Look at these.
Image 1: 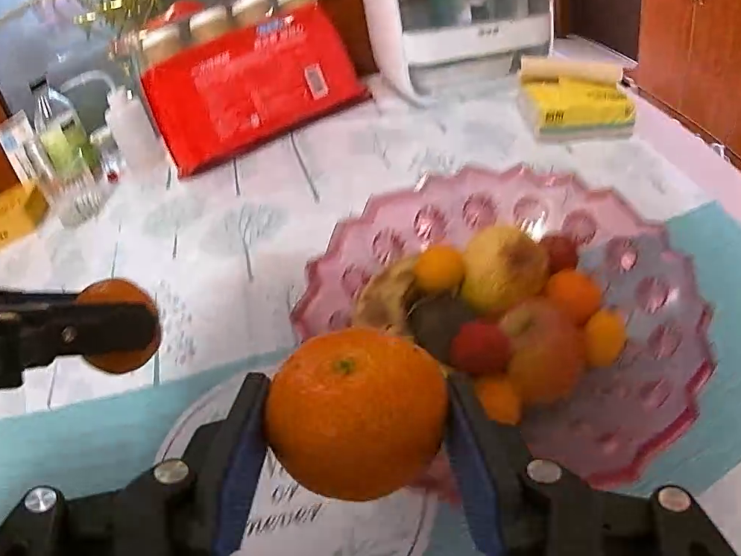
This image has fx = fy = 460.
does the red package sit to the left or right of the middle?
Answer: left
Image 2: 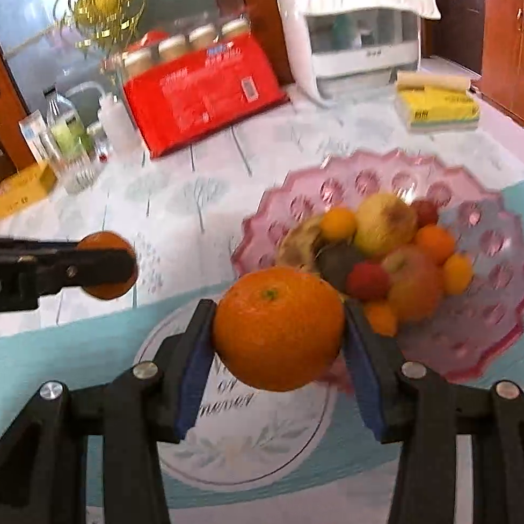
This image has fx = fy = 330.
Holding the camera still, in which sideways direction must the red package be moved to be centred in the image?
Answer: right
